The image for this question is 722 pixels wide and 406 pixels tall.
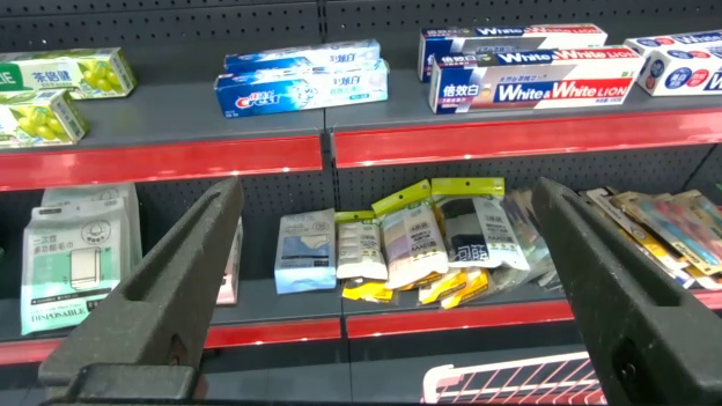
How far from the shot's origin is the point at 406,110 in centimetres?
44.8

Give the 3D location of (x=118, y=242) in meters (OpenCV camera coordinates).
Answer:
(-0.468, 0.076, 0.737)

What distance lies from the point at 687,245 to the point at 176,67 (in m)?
1.111

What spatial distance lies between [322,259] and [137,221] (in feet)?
1.333

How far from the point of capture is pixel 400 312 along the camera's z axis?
73.2cm

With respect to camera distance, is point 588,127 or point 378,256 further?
point 378,256

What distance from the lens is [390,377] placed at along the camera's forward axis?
102.2cm

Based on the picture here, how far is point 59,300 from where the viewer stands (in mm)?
704

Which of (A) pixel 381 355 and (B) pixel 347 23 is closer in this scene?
(B) pixel 347 23

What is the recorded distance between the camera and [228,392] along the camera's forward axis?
38.62 inches

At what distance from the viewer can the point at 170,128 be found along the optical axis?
432 mm

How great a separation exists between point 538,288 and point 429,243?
241mm

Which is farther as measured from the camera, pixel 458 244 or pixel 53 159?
pixel 458 244

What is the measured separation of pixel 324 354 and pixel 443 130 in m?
0.822

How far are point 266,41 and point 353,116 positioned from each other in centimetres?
30.3

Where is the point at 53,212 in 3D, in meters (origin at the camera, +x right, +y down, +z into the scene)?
(-0.614, 0.019, 0.760)

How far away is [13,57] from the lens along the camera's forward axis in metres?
0.469

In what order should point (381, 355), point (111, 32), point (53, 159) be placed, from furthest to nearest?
point (381, 355), point (111, 32), point (53, 159)

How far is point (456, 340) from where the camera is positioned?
108.1cm

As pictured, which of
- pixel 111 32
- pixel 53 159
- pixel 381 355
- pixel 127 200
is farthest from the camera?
pixel 381 355

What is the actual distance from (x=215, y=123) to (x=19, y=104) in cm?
18.5

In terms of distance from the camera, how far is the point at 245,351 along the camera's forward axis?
1.053 m

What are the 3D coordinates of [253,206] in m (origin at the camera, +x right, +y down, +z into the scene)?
(-0.246, 0.008, 0.884)
